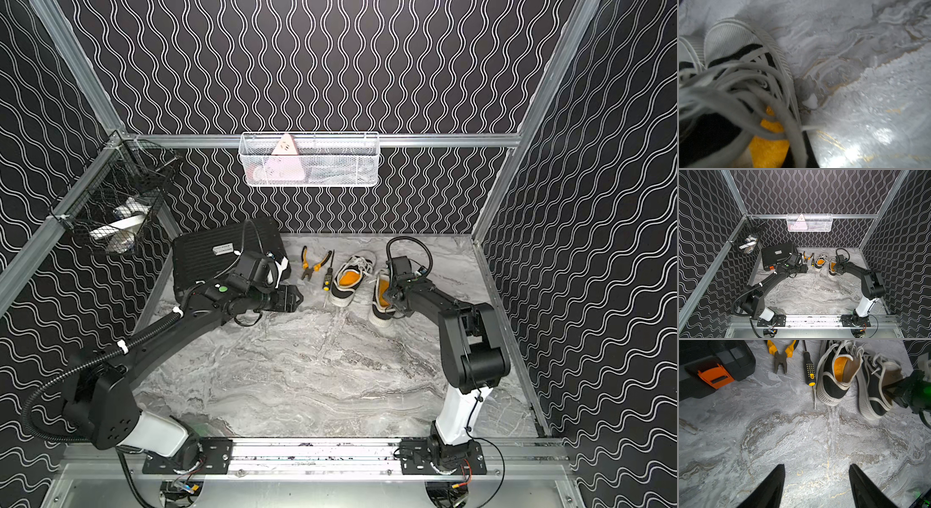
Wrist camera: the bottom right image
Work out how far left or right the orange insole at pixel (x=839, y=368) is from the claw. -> 6.4 cm to the right
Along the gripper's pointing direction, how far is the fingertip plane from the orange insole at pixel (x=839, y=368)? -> 25.8 cm
